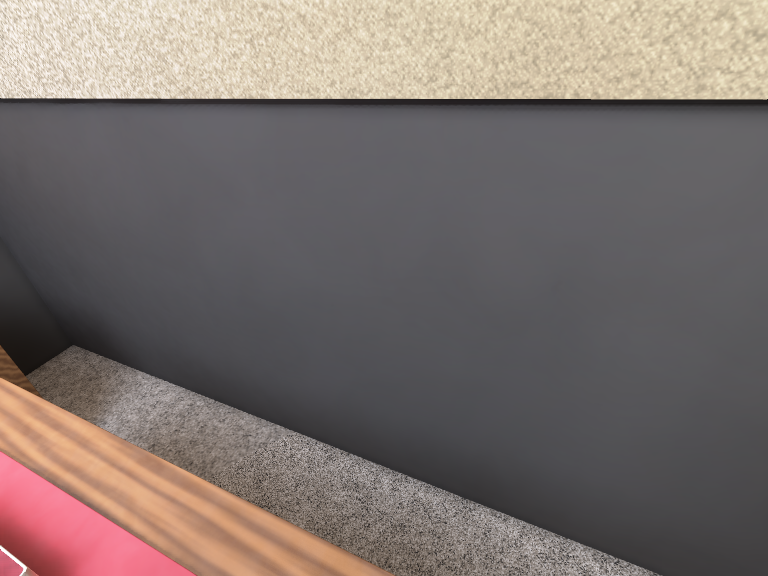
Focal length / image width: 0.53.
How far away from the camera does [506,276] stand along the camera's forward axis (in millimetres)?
887

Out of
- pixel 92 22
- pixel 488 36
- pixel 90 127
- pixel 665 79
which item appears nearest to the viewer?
pixel 665 79

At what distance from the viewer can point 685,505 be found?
1019 millimetres

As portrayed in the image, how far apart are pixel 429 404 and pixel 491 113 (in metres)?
0.829

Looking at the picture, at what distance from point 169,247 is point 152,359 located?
0.827m

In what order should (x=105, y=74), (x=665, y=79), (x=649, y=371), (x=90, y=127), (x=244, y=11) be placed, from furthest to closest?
1. (x=90, y=127)
2. (x=105, y=74)
3. (x=649, y=371)
4. (x=244, y=11)
5. (x=665, y=79)

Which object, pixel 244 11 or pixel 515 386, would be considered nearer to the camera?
pixel 244 11

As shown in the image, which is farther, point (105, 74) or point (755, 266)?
point (105, 74)

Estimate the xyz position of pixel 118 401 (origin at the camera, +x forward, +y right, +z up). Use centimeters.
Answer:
(194.0, -123.6, -52.8)

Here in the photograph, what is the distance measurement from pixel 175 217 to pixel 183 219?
34 millimetres

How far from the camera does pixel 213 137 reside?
103.3 centimetres

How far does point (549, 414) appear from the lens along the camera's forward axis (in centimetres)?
105.0

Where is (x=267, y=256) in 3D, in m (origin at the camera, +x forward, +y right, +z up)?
(1.190, -0.333, 0.090)

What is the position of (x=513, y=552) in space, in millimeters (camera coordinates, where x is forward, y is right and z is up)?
(1283, 399, -814)

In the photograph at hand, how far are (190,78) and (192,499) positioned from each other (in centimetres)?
86.1

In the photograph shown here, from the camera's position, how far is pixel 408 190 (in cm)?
87.7

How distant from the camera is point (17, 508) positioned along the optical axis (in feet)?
2.356

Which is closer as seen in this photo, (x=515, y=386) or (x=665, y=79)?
(x=665, y=79)

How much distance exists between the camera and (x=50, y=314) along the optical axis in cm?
219.1

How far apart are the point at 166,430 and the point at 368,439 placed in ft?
3.013

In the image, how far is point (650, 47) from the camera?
563 millimetres

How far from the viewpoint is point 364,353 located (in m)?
1.239

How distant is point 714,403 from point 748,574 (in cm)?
59.4
